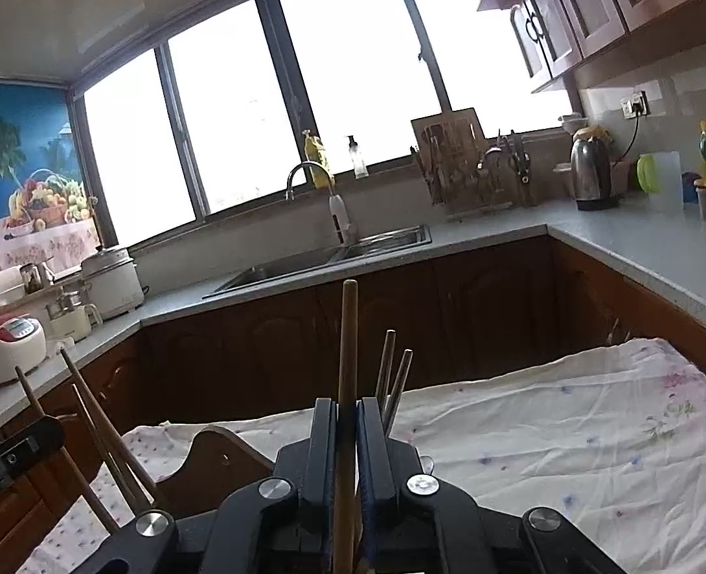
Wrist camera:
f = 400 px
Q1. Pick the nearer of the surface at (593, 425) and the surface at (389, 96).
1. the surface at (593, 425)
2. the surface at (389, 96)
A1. 1

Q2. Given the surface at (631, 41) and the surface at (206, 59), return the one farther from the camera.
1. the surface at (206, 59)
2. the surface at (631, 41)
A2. 1

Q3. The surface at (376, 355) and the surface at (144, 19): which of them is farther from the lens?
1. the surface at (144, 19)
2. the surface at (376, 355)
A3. 1

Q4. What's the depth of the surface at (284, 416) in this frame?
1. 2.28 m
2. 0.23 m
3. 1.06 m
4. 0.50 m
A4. 4

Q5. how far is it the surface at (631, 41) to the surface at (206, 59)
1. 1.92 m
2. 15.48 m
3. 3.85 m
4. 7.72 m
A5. 1

